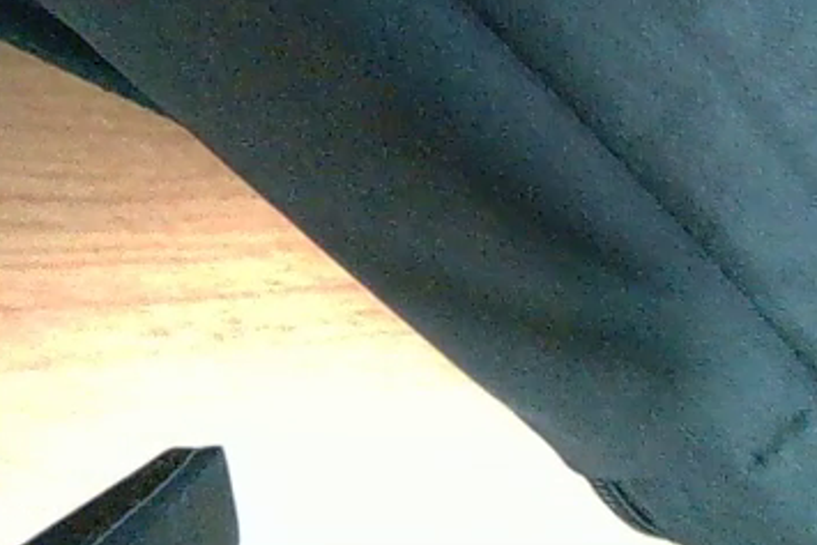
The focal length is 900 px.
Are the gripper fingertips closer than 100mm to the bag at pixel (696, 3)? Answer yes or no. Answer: Yes.
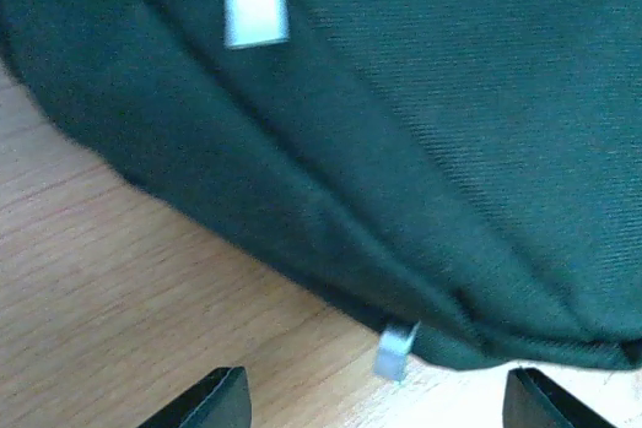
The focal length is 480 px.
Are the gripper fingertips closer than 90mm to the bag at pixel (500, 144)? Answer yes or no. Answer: Yes.
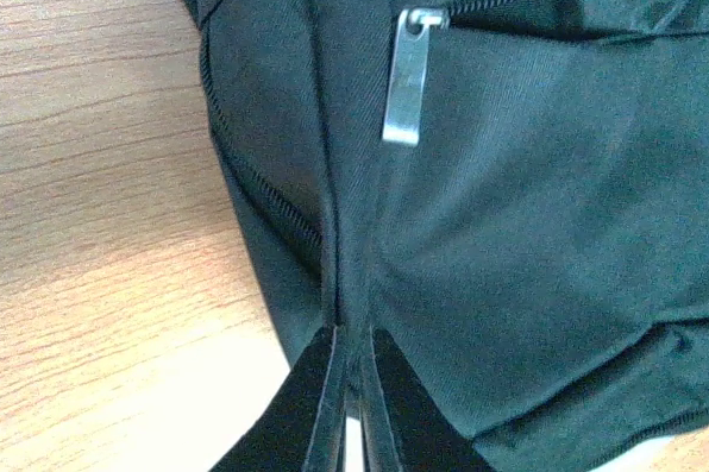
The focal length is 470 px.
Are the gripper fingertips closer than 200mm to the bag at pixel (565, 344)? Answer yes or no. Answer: Yes.
